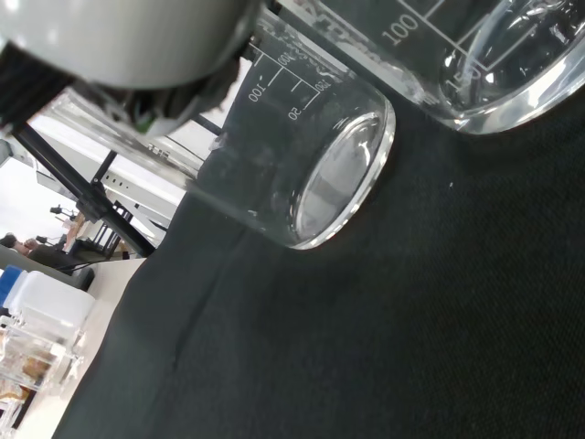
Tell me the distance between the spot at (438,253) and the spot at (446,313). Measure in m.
0.017 m
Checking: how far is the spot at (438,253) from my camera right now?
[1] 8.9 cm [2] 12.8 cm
2
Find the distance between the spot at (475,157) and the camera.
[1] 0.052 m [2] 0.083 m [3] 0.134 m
3
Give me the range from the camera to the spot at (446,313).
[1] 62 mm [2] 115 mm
2
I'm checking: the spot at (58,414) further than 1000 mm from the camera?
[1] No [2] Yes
1
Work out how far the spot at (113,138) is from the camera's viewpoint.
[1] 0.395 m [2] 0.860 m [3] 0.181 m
3
